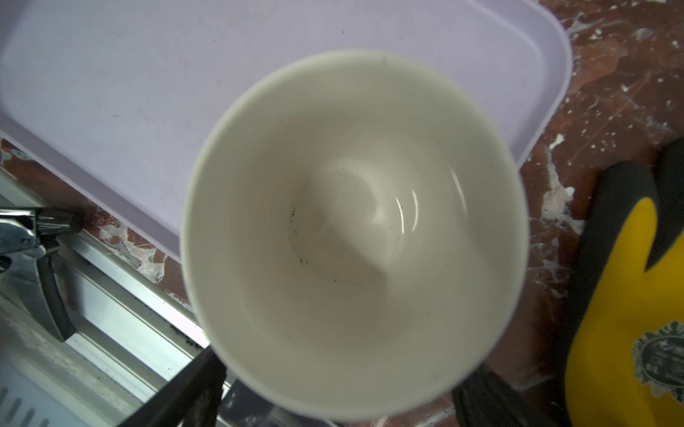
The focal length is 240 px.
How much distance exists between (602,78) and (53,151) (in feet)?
1.115

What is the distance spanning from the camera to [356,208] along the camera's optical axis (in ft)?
0.441

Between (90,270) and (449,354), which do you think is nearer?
(449,354)

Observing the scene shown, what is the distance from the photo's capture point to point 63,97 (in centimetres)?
15.3

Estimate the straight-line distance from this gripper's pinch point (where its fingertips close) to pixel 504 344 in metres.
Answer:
0.120

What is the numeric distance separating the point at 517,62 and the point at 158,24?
221 millimetres

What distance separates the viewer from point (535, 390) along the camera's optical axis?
0.477ft

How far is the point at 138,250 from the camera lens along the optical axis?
0.154 metres

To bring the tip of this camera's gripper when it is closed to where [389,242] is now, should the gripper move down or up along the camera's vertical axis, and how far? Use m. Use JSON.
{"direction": "up", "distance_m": 0.037}

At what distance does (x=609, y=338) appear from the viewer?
12.8 cm

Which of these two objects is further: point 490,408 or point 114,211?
point 114,211

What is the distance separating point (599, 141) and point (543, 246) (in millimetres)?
68

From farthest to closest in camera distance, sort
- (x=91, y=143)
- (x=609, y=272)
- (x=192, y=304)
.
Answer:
(x=91, y=143), (x=609, y=272), (x=192, y=304)

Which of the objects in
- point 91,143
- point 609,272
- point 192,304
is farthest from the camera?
point 91,143

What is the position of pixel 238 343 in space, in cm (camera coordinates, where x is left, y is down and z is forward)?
(2.5, 3.2, 6.4)

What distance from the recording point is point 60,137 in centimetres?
15.3

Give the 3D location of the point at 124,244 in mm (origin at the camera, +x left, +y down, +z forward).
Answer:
(133, 17, 154)

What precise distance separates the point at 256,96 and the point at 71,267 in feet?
0.611

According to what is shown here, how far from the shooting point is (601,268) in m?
0.129

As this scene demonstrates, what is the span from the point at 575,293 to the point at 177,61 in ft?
0.888

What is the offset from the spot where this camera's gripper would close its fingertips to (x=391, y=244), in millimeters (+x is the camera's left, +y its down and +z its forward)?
(-33, -35, 35)

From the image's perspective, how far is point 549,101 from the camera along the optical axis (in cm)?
13.4

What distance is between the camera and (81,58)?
15.3 cm

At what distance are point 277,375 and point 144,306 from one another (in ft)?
0.455

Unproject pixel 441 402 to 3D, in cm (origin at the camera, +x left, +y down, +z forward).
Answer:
(-6.7, 10.8, 14.7)

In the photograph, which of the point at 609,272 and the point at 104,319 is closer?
the point at 609,272

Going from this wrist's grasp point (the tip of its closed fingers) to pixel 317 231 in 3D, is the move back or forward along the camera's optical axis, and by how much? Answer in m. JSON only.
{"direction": "forward", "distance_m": 0.042}
